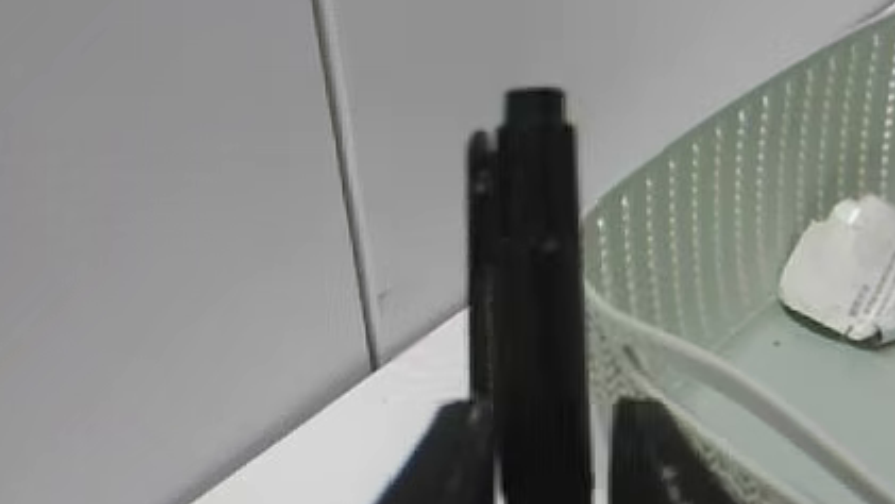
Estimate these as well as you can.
To bring the tool in line with the crumpled white paper scrap, nudge it right.
The gripper's remaining advance to be level with the crumpled white paper scrap is 218 mm.
